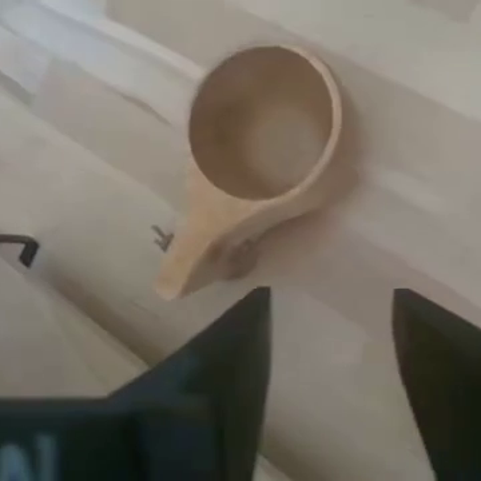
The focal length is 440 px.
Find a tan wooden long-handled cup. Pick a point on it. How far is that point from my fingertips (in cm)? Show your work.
Where the fingertips would meet: pixel (339, 312), depth ≈ 10.9 cm
Tan wooden long-handled cup: pixel (265, 115), depth ≈ 28.6 cm
Forward = object depth - fingertip depth = 28.6 - 10.9 = 17.7 cm
Right of the fingertips ≈ -3.2 cm
Down from the fingertips ≈ -10.0 cm
Distance = √(forward² + right² + down²) = √(17.7² + (-3.2)² + (-10.0)²) = 20.6 cm
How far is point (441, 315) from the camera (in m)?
0.086
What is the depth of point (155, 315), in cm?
30.6
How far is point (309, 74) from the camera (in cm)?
23.5
